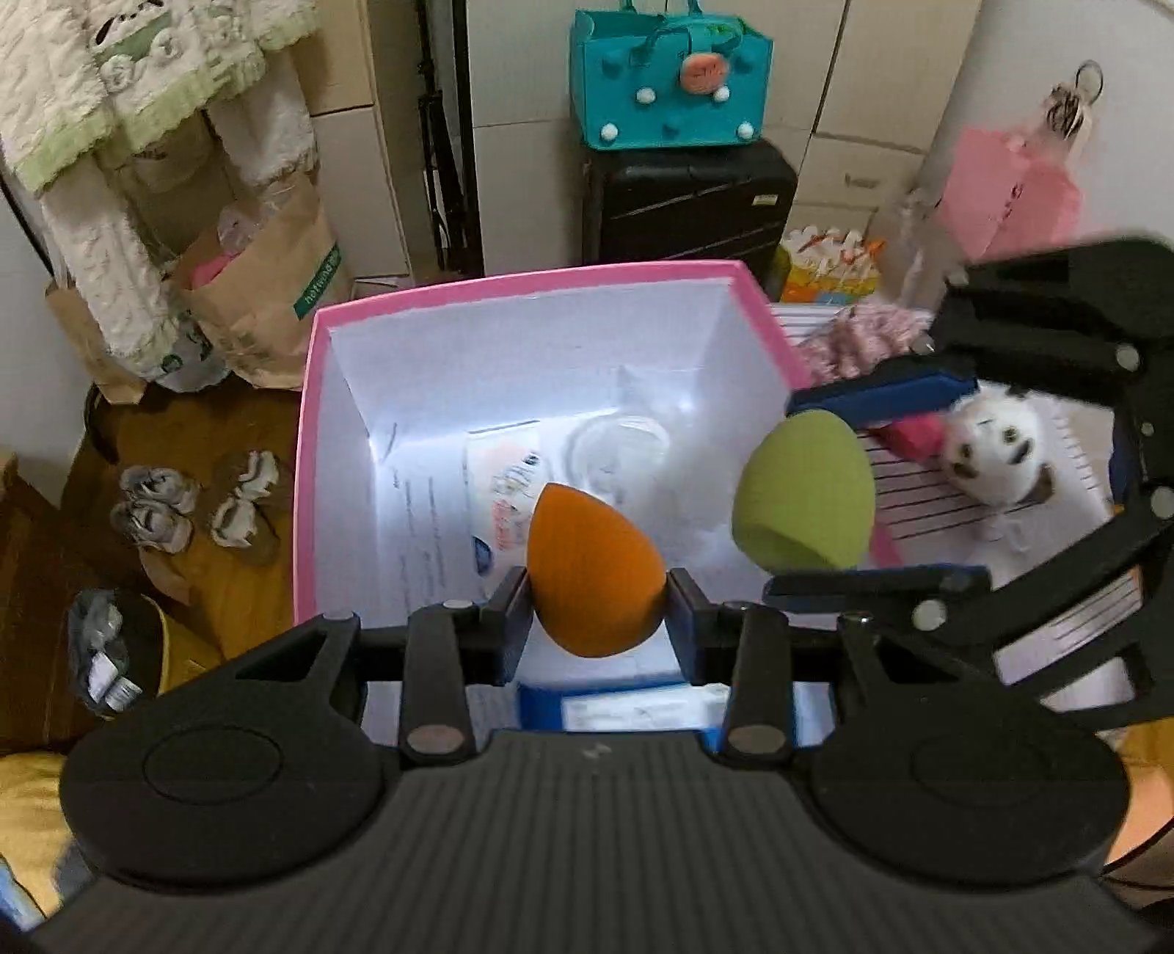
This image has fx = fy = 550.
Q: To bring the white owl plush located at (992, 448) to the orange sponge located at (596, 574), is the motion to the right or to the left in the image?
A: Left.
Q: I'm curious, is the orange sponge located at (596, 574) narrower than 2 cm?
A: No.
Q: Imagine the robot picked up the white owl plush located at (992, 448) and placed it at the orange sponge located at (596, 574). Would it have moved the object closer to the camera or farther from the camera?
A: Closer.
